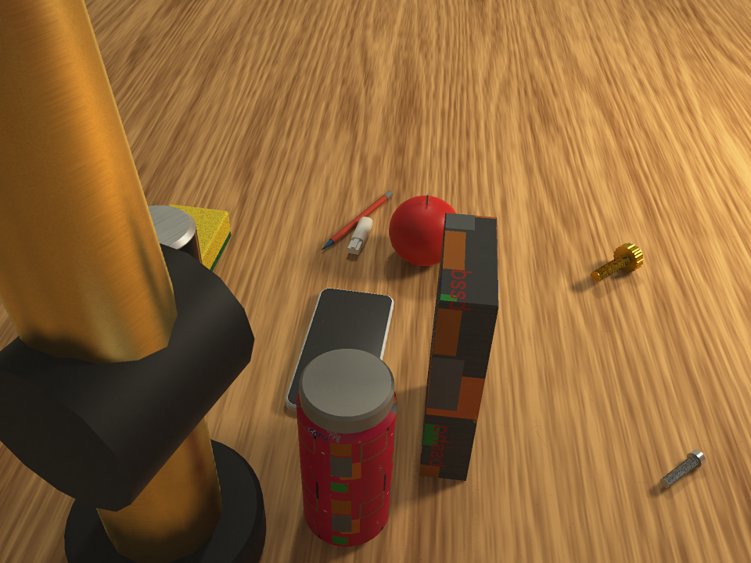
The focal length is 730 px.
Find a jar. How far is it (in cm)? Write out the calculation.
Location: (346, 445)
Edges: (299, 447), (393, 447)
Span in pixels = 393 - 299 = 94 px
Actual span ≈ 5.8 cm
Distance from the camera = focal length * actual span / span in pixels = 730 * 5.8 / 94 = 45.0 cm
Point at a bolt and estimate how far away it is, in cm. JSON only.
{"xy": [684, 467], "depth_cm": 54.9}
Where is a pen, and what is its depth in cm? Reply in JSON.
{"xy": [357, 219], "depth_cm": 78.3}
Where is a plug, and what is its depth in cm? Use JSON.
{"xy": [360, 235], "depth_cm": 75.2}
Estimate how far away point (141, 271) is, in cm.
33.1
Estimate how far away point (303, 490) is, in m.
0.491
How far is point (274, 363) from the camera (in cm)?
63.2
